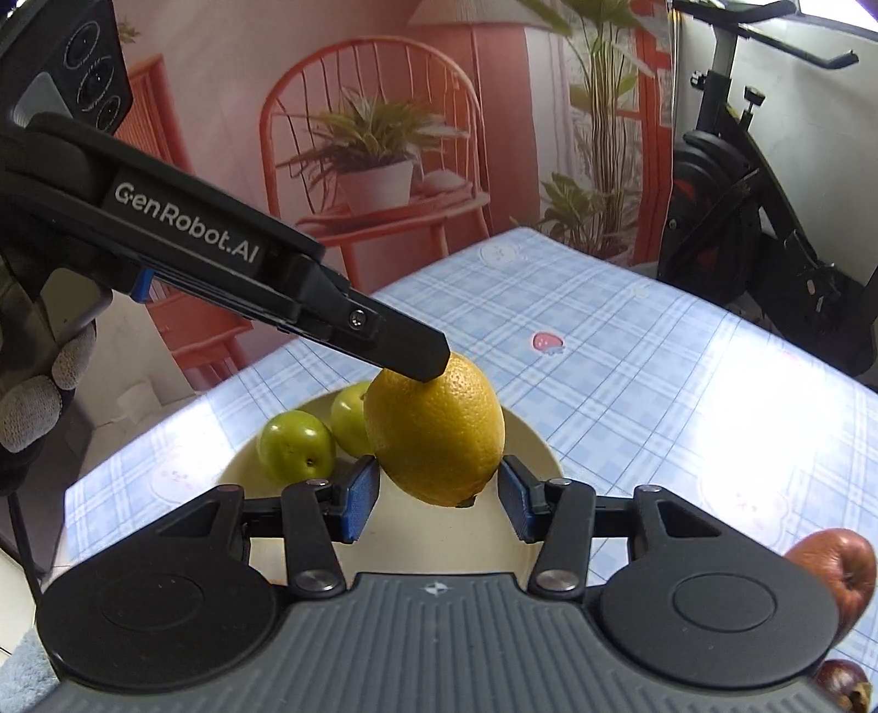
Let's figure out how wide the yellow lemon near (437, 436) is. Use meters. 0.043
The yellow lemon near (437, 436) or the yellow plate near (410, 536), farther from camera? yellow plate
So how far is the yellow lemon near (437, 436) from the blue plaid cloth near (641, 382) in meters? 0.197
camera to the blue plaid cloth near (641, 382) distance pls
Use meters. 0.256
depth of the black exercise bike near (733, 238)
Use meters. 0.785
